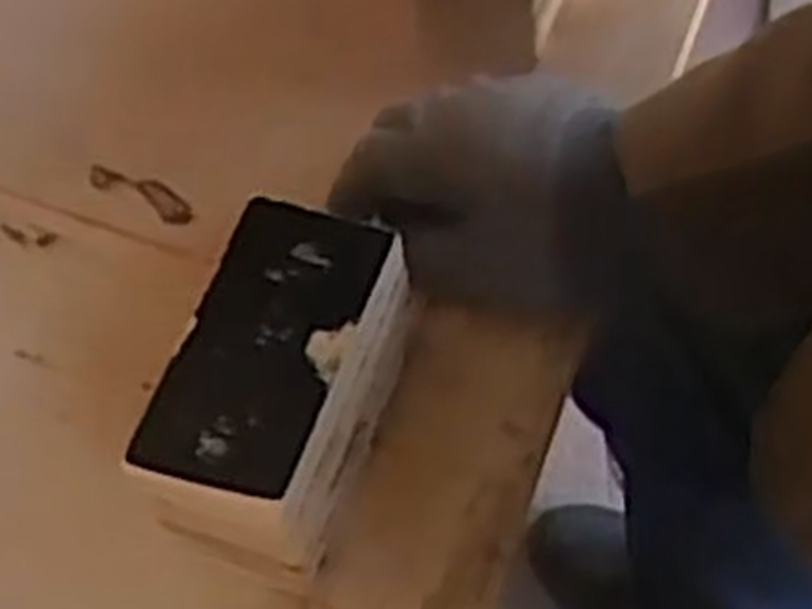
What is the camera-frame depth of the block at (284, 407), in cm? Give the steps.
Opposite edges: (347, 222), (207, 539)
True size across the view ~ 12.7 cm
Size in pixels = sqrt((347 - 207)**2 + (539 - 222)**2) = 347 px
Focal length ~ 1440 px
Distance from the camera = focal length * true size / size in pixels = 1440 * 12.7 / 347 = 52.7 cm
